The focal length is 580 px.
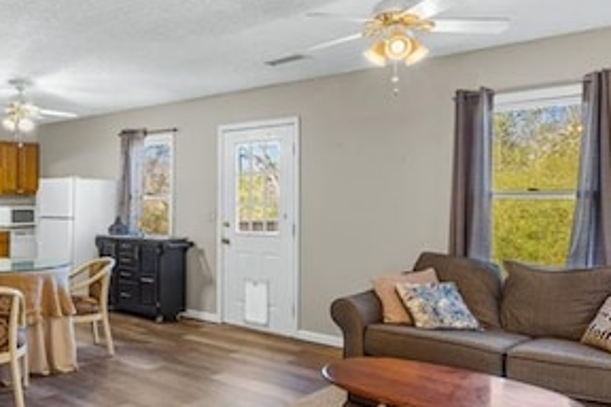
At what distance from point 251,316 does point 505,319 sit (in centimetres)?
266

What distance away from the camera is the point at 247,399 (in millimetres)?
3907

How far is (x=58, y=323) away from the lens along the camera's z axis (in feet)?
13.8

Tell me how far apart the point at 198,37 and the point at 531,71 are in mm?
2450

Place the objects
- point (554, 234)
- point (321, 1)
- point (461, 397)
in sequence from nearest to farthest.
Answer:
1. point (461, 397)
2. point (321, 1)
3. point (554, 234)

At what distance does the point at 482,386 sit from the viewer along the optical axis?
2.91 metres

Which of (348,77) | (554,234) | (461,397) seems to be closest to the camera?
(461,397)

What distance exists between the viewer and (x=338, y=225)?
548cm

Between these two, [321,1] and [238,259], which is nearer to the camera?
[321,1]

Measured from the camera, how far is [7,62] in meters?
4.63

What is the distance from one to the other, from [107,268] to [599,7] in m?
3.93

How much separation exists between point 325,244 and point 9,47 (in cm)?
323

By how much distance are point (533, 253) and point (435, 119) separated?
1.27 m

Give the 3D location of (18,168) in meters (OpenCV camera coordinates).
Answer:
(-4.22, -0.51, 7.92)

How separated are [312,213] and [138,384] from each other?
2382 millimetres

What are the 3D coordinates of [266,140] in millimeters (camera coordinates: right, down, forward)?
(-451, -639, 6029)

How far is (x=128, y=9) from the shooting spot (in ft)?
11.5

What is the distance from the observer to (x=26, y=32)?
386cm

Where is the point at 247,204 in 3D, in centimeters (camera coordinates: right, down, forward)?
(-66, 2, 617)

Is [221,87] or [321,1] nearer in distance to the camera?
[321,1]

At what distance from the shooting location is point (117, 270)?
21.7ft

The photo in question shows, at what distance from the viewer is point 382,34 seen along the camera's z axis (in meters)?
3.68

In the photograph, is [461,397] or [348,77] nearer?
[461,397]
